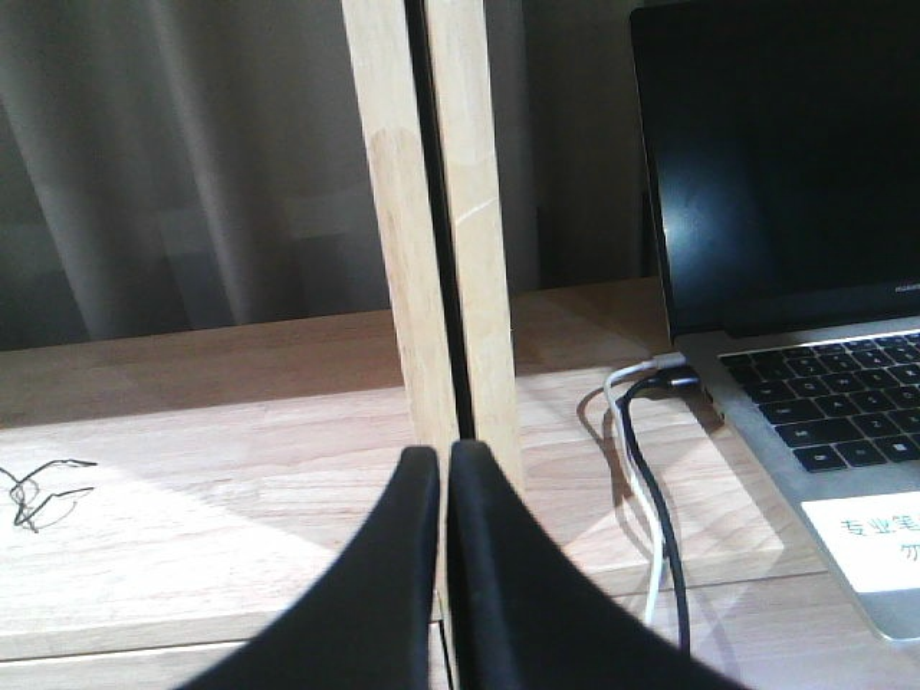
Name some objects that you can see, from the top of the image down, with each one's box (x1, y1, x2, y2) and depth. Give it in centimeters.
- gray laptop: [631, 0, 920, 640], 45.7 cm
- white USB cable: [604, 352, 686, 625], 43.5 cm
- black USB cable: [617, 365, 699, 654], 42.3 cm

